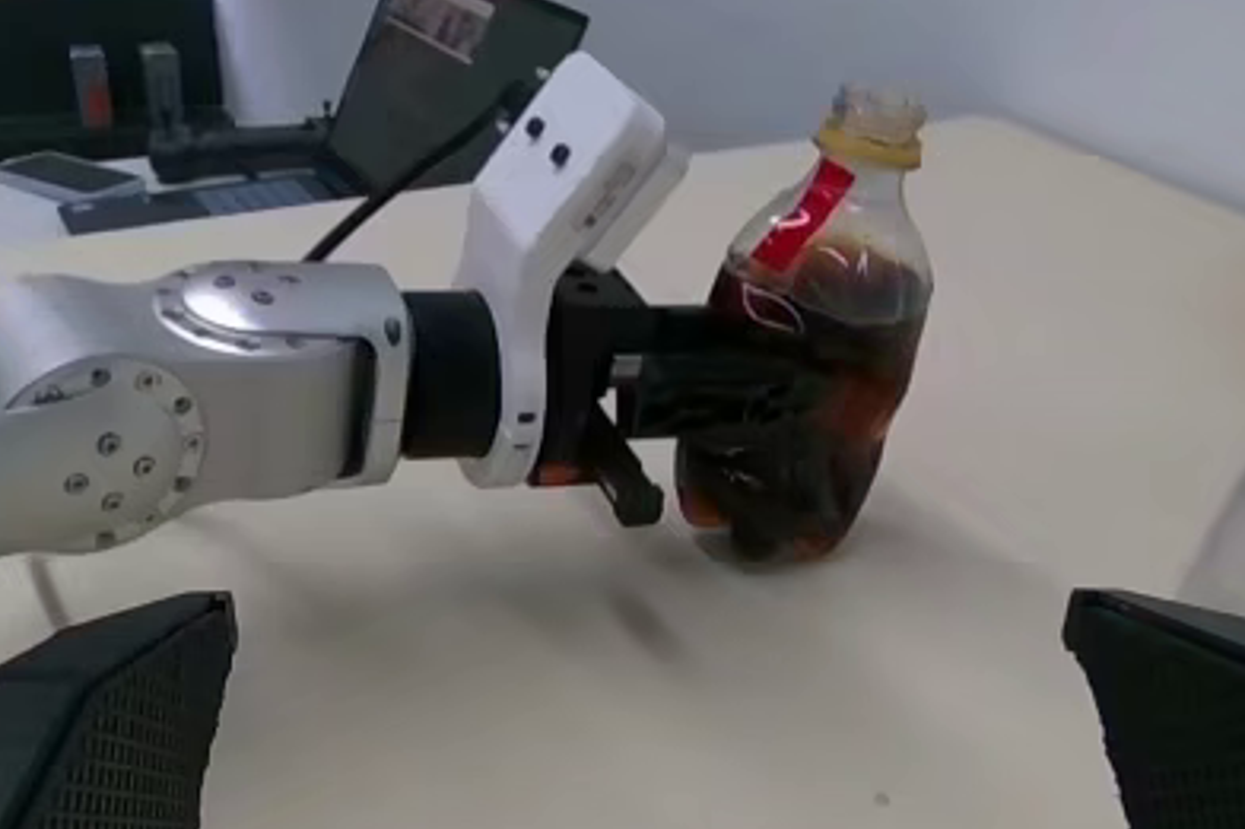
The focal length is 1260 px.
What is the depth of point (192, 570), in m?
0.388
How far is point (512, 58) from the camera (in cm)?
85.3
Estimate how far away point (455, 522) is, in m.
0.414
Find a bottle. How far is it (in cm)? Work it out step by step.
Position in the image: (827, 271)
Endpoints: (755, 559), (871, 93)
Size in the image = √((871 − 755)² + (559 − 93)²) = 480 px
Physical size ≈ 14.3 cm
Distance = focal length × physical size ÷ size in the image = 1260 × 14.3 ÷ 480 = 37.5 cm
